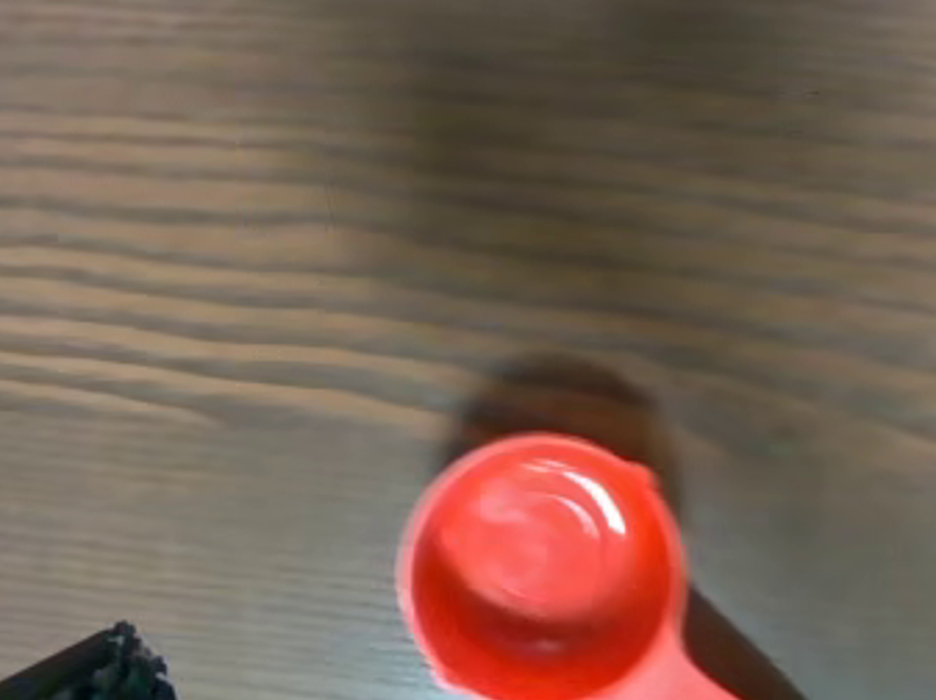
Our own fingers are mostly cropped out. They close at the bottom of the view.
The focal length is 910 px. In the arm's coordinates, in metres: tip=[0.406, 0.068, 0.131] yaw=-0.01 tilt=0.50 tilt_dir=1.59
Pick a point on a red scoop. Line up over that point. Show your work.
Red scoop: pixel (545, 581)
Where the gripper would land: (600, 539)
Gap right in the picture ≈ -0.014 m
Gap up in the picture ≈ -0.011 m
Picture right, in the arm's axes = (cos(yaw), sin(yaw)) = (cos(-0.01), sin(-0.01)) = (1.000, -0.010)
Picture up, in the arm's axes = (-sin(yaw), cos(yaw)) = (0.010, 1.000)
Move = gap right · picture right + gap up · picture up = -0.014 · (1.000, -0.010) + (-0.011) · (0.010, 1.000) = (-0.014, -0.011) m
Goal = tip + move = (0.406, 0.068) + (-0.014, -0.011) = (0.392, 0.057) m
Distance to move = √((-0.014)² + (-0.011)²) = 0.018 m
Lined up already (within 0.02 m)? 0.018 < 0.02, so yes
